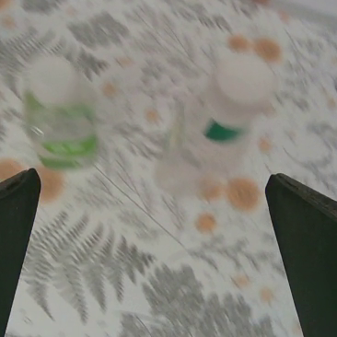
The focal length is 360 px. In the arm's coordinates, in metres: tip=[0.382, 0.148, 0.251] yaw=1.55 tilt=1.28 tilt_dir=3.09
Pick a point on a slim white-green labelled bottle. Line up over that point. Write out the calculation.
Slim white-green labelled bottle: pixel (222, 133)
Going straight down, the gripper lands at: (125, 246)
Offset right in the image ≈ 0.056 m
Offset up in the image ≈ 0.058 m
Image right, in the arm's axes = (cos(yaw), sin(yaw)) = (cos(1.55), sin(1.55)) = (0.021, 1.000)
Image up, in the arm's axes = (-sin(yaw), cos(yaw)) = (-1.000, 0.021)
Move = offset right × image right + offset up × image up = 0.056 × (0.021, 1.000) + 0.058 × (-1.000, 0.021) = (-0.057, 0.057) m
New position = tip + move = (0.382, 0.148) + (-0.057, 0.057) = (0.325, 0.205) m
Distance to move = √((-0.057)² + 0.057²) = 0.081 m
Already lined up (within 0.02 m)? 0.081 ≥ 0.02, so no
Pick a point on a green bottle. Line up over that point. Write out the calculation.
Green bottle: pixel (59, 123)
Going straight down, the gripper lands at: (125, 246)
Offset right in the image ≈ -0.060 m
Offset up in the image ≈ 0.077 m
Image right, in the arm's axes = (cos(yaw), sin(yaw)) = (cos(1.55), sin(1.55)) = (0.021, 1.000)
Image up, in the arm's axes = (-sin(yaw), cos(yaw)) = (-1.000, 0.021)
Move = offset right × image right + offset up × image up = -0.060 × (0.021, 1.000) + 0.077 × (-1.000, 0.021) = (-0.078, -0.058) m
New position = tip + move = (0.382, 0.148) + (-0.078, -0.058) = (0.304, 0.090) m
Distance to move = √((-0.078)² + (-0.058)²) = 0.097 m
Already lined up (within 0.02 m)? 0.097 ≥ 0.02, so no
